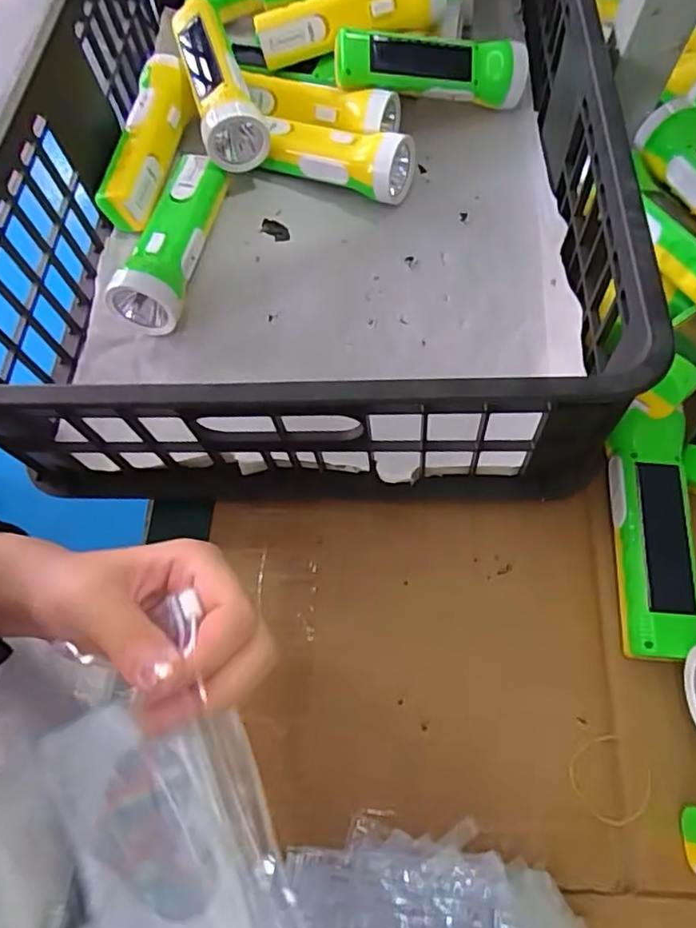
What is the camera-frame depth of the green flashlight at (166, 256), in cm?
47.8
